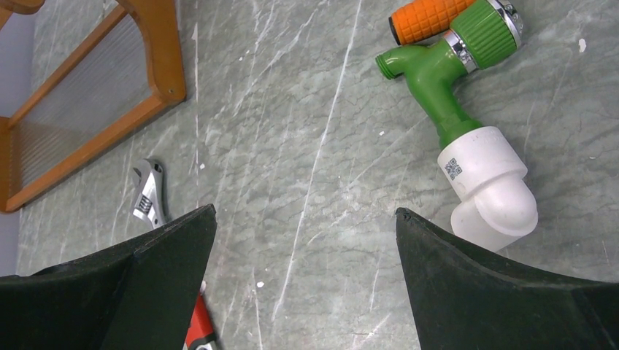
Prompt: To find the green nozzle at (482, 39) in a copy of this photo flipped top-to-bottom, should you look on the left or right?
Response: right

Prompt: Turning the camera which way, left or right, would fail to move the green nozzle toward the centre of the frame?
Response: left

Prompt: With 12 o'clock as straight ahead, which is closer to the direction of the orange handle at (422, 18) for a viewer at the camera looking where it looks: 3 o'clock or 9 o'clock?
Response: 3 o'clock

